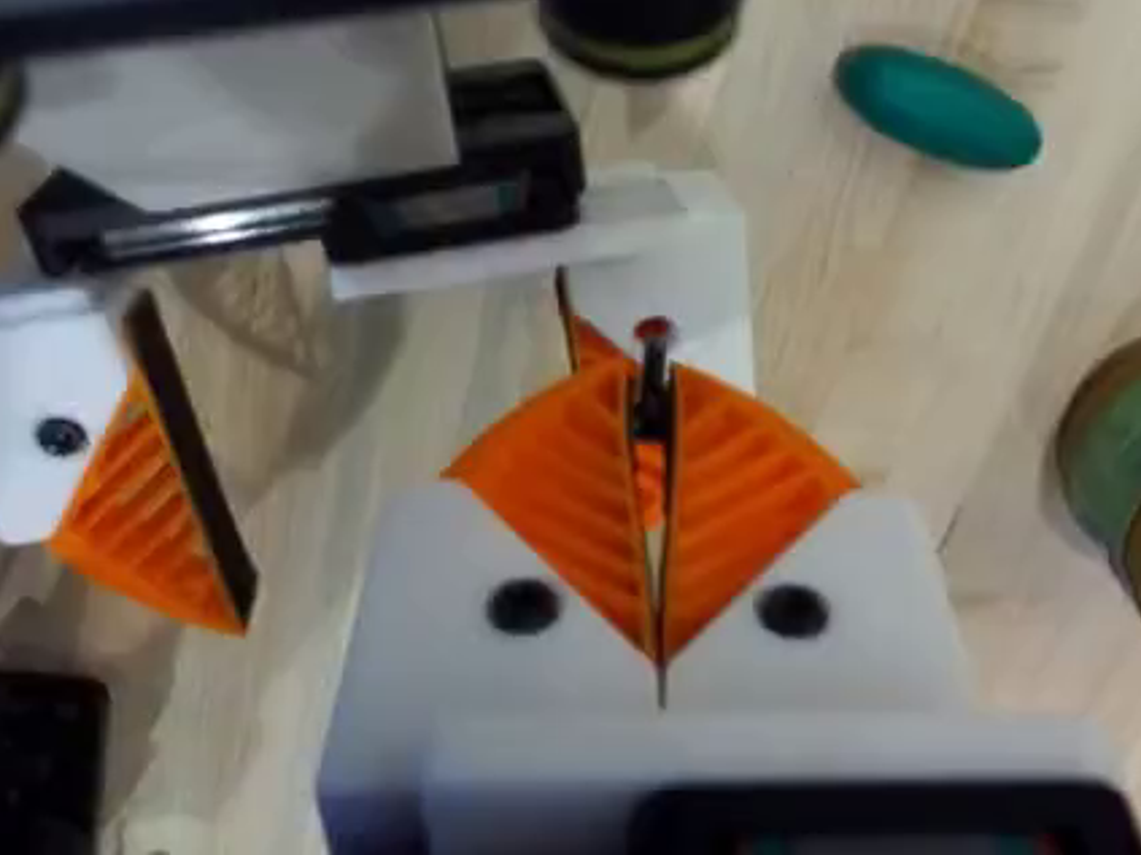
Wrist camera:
[INFO] length (the dark green vegetable): 9 centimetres
[INFO] closest between the thin dark screw and the dark green vegetable: The thin dark screw
[INFO] the dark green vegetable physical width: 3 centimetres
